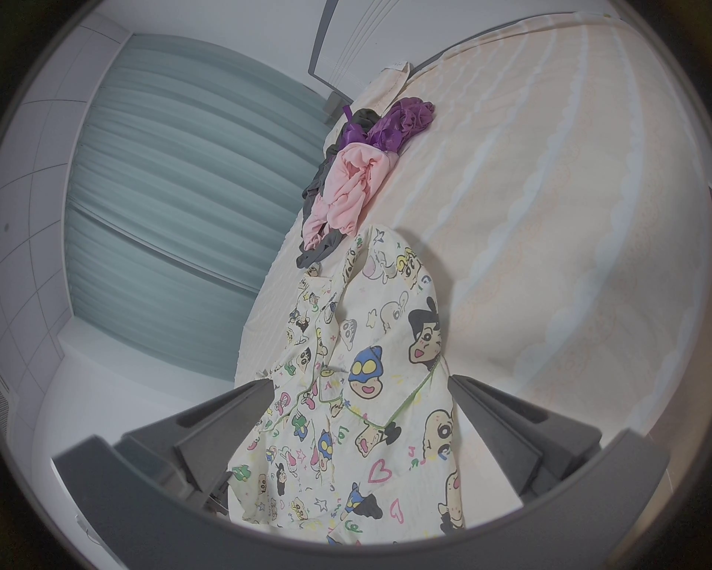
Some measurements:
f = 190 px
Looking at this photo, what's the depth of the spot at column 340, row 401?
20.6 centimetres
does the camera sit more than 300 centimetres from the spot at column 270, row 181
no
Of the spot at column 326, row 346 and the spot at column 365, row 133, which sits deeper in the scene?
the spot at column 365, row 133
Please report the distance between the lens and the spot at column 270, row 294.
90.8 centimetres
